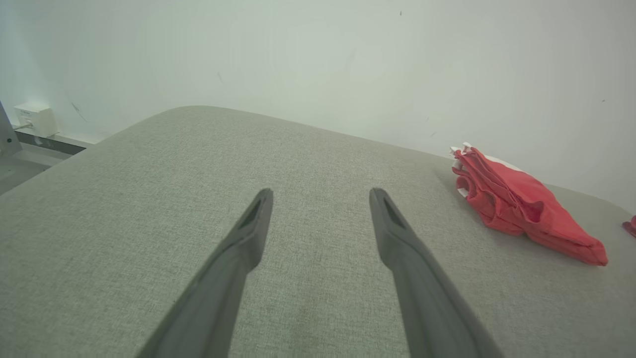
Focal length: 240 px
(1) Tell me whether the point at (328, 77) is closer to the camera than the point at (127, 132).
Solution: nope
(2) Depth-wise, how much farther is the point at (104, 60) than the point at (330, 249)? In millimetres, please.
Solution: 399
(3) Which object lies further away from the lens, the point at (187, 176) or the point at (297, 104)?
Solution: point at (297, 104)
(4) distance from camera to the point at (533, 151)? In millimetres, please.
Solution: 648
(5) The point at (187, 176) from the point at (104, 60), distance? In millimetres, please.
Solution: 659
